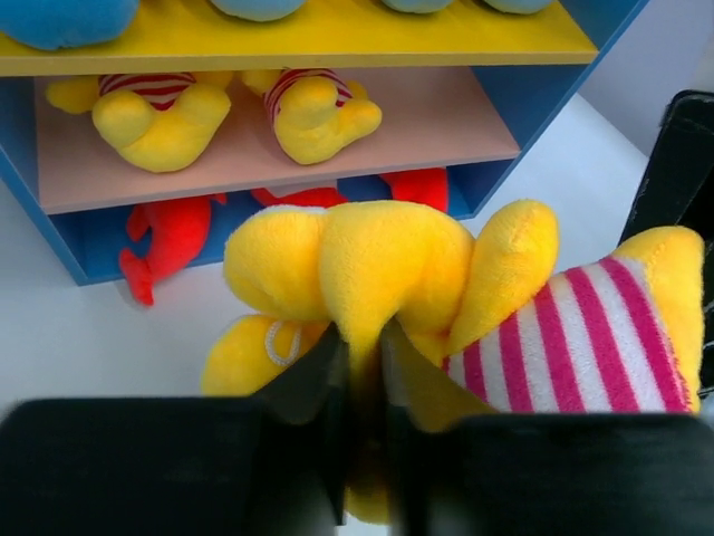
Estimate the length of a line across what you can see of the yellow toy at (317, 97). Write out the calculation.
True size ~ 7.8 cm
Endpoints: (271, 124), (344, 82)
Size in pixels = sqrt((344 - 271)**2 + (124 - 82)**2) = 84 px
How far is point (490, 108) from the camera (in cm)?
53.7
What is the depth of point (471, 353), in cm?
13.0
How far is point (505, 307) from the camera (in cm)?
12.7
